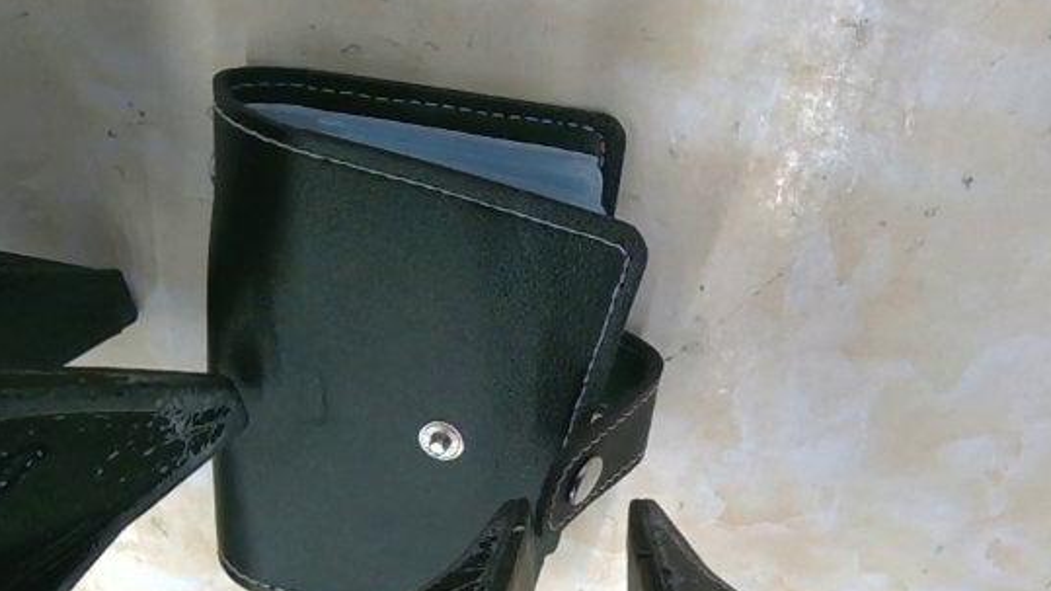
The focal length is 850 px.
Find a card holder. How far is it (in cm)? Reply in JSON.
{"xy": [428, 262], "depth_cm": 14.4}
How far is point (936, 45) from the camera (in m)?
0.151
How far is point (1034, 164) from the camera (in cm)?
16.2
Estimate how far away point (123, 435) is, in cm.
13.7
